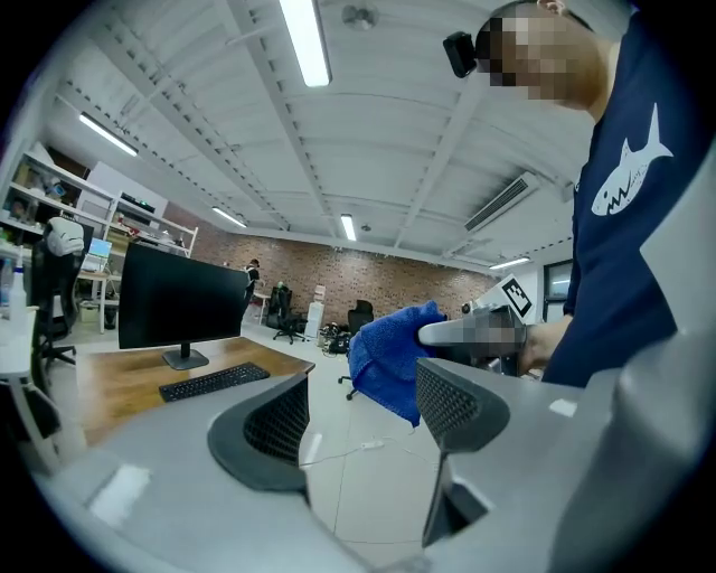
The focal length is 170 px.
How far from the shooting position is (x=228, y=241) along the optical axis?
4701 mm

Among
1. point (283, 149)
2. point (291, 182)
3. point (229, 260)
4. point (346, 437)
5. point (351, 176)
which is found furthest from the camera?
point (229, 260)

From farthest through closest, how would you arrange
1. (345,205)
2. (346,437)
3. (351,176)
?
1. (345,205)
2. (351,176)
3. (346,437)

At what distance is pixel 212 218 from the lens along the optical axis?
13.182 feet

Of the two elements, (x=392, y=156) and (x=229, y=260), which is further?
(x=229, y=260)

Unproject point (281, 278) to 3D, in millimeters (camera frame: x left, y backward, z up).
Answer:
(2238, -4545, 112)

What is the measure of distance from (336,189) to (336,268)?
231.5 centimetres

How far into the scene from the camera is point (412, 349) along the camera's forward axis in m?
0.175

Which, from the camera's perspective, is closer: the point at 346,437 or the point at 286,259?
the point at 346,437

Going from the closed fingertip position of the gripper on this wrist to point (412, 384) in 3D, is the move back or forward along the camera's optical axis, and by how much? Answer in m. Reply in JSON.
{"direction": "forward", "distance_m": 0.050}

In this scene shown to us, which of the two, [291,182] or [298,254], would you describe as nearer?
[291,182]

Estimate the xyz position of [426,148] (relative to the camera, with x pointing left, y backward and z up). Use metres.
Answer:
(-0.770, -1.568, 1.544)

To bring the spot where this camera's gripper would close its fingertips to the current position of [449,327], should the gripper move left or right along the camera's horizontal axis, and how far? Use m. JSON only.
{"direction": "right", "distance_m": 0.092}

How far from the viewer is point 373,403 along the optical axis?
1727mm

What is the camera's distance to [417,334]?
0.596 ft

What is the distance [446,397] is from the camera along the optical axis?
0.199 ft

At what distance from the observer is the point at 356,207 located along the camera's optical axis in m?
3.205

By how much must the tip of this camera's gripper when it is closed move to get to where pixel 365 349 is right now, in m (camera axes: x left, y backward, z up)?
(0.002, -0.071, -0.023)

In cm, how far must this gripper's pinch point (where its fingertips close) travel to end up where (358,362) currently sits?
8.0

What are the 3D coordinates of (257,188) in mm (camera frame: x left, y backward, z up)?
(2077, -2869, 1905)

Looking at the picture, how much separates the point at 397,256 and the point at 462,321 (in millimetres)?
4722

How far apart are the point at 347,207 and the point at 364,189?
0.708 meters

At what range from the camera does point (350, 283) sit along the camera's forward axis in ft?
15.140

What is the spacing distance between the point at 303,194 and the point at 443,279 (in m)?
4.176

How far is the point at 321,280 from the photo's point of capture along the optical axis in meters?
4.617

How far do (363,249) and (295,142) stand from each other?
10.823 feet

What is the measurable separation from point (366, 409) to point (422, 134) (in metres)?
3.053
